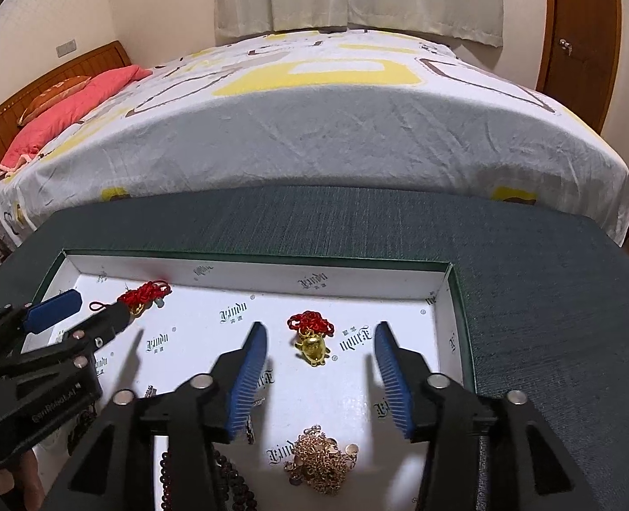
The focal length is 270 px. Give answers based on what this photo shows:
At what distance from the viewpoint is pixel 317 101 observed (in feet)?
0.826

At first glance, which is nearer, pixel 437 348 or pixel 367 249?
pixel 437 348

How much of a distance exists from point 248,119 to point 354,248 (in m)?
0.188

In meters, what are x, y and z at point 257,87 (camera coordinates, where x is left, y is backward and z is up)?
(0.068, -0.276, 0.198)

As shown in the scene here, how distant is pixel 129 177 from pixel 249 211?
23.5 cm

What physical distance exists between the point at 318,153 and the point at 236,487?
0.958 ft

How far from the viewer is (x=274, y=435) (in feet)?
0.385

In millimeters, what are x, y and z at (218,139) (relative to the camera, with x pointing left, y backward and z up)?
(114, -289, 137)

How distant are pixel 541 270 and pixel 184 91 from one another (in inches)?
23.03

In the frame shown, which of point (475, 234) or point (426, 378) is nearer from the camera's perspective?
point (426, 378)

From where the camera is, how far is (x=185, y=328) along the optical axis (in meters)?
0.163

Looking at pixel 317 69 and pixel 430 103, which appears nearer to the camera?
pixel 430 103

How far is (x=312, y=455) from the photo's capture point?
10.1cm

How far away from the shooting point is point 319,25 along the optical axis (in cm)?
110.2

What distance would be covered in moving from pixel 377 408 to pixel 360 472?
1.43 inches

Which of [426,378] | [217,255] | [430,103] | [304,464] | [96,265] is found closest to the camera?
[426,378]

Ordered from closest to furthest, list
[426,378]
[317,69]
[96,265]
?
1. [426,378]
2. [96,265]
3. [317,69]

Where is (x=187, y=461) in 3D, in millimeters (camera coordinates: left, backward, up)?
(30, -45, -47)

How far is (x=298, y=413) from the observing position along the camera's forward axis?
0.408ft

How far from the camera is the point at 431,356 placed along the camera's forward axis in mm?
136

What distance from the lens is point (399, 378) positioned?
82mm

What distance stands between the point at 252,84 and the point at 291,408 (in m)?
0.349

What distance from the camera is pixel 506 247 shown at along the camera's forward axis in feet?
0.659
